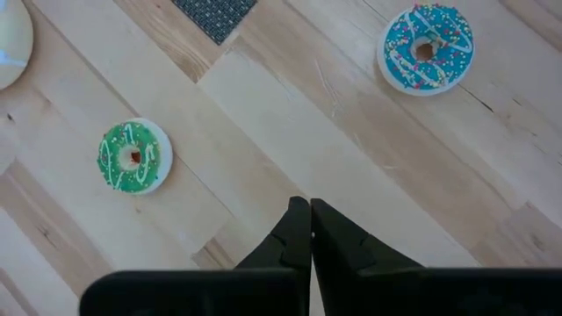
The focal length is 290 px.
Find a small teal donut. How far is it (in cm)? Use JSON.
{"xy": [432, 25], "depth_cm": 14.8}
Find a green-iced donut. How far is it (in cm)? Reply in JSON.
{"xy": [129, 157], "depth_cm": 18.7}
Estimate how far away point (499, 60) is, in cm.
15.8
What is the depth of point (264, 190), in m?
0.182
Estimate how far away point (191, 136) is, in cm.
19.0
